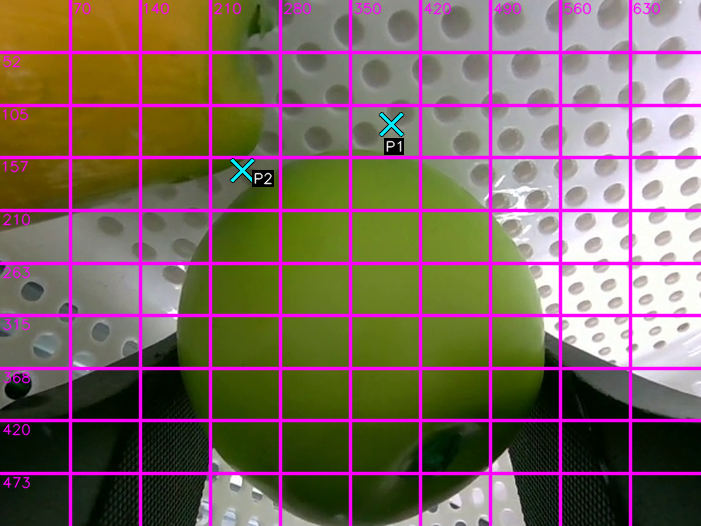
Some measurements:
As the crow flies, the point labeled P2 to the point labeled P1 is 4 centimeters.
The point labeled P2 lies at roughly 13 centimeters from the camera.
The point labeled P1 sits 12 centimeters from the camera.
